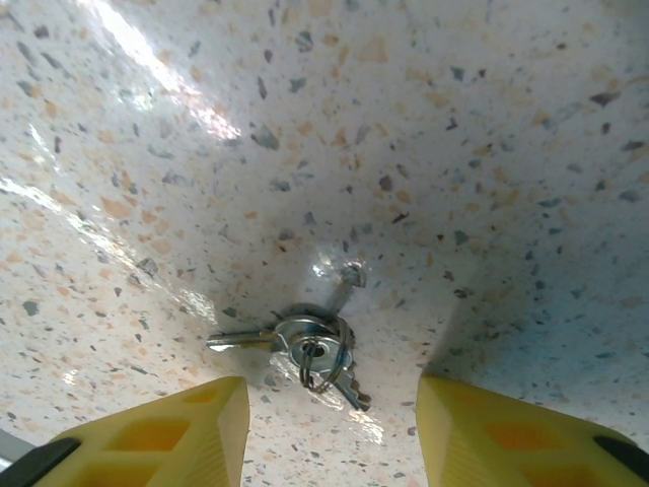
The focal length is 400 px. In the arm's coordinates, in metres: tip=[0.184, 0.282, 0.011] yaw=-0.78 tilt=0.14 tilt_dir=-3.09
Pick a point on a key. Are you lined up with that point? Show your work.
Key: pixel (243, 341)
Going straight down, the gripper lands at: (332, 390)
Offset right in the image ≈ -0.019 m
Offset up in the image ≈ 0.015 m
Image right, in the arm's axes = (cos(yaw), sin(yaw)) = (cos(-0.78), sin(-0.78)) = (0.711, -0.703)
Image up, in the arm's axes = (-sin(yaw), cos(yaw)) = (0.703, 0.711)
Move = offset right × image right + offset up × image up = -0.019 × (0.711, -0.703) + 0.015 × (0.703, 0.711) = (-0.003, 0.024) m
New position = tip + move = (0.184, 0.282) + (-0.003, 0.024) = (0.181, 0.306) m
Distance to move = √((-0.003)² + 0.024²) = 0.024 m
Lined up (within 0.02 m)? 0.024 ≥ 0.02, so no
